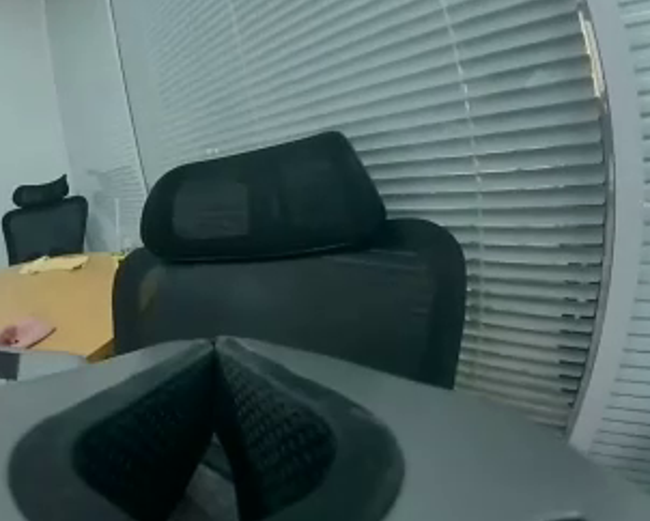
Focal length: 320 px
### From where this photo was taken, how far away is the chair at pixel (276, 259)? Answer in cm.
45.6 centimeters.

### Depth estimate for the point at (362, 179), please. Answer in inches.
15.1 inches.

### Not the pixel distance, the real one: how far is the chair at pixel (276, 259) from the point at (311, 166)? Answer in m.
0.136 meters.

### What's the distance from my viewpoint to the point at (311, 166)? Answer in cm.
41.8 centimeters.

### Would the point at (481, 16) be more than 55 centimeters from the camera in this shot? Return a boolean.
False

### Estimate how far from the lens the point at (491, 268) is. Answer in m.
0.442 meters.

